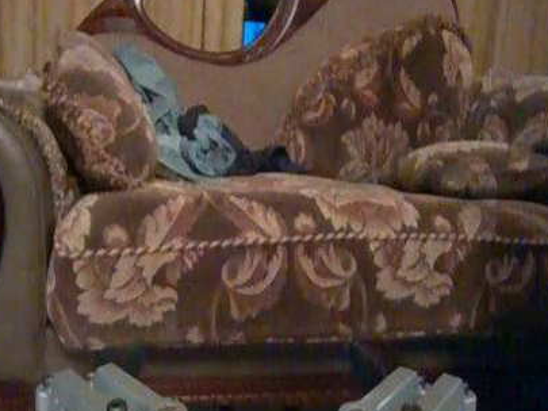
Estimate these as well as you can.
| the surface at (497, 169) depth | 1.248 meters |
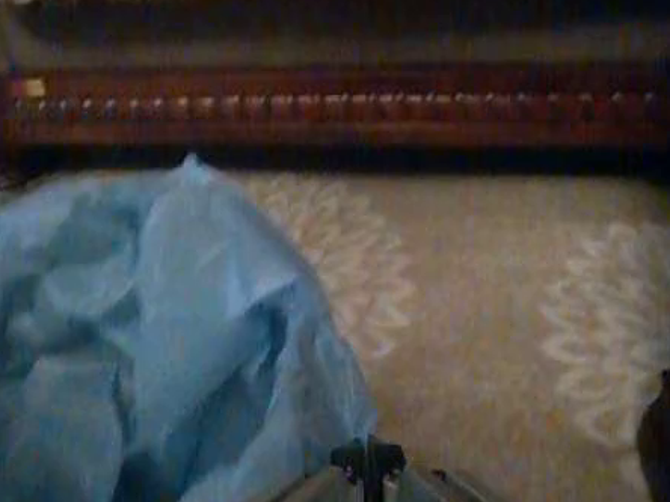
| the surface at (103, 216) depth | 0.267 meters |
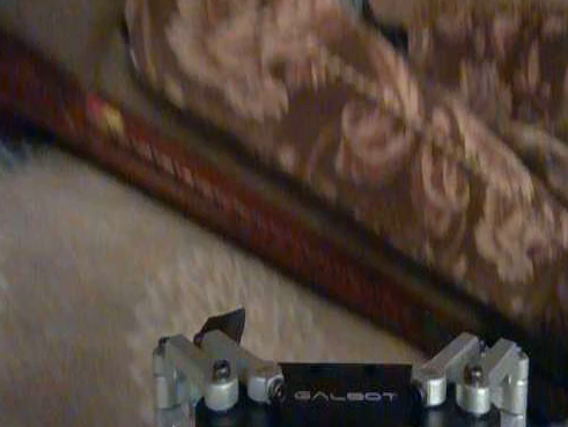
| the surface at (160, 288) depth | 0.708 meters |
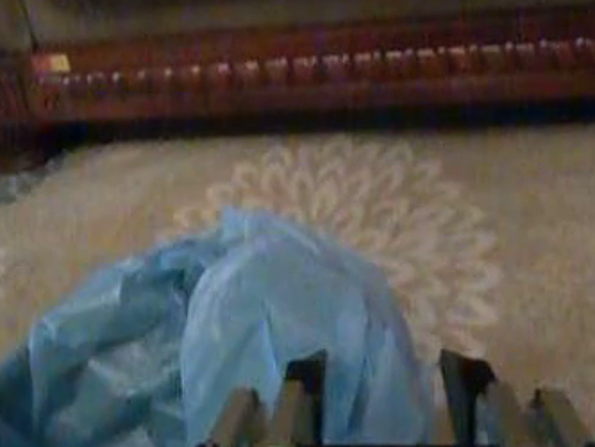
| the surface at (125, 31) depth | 0.790 meters |
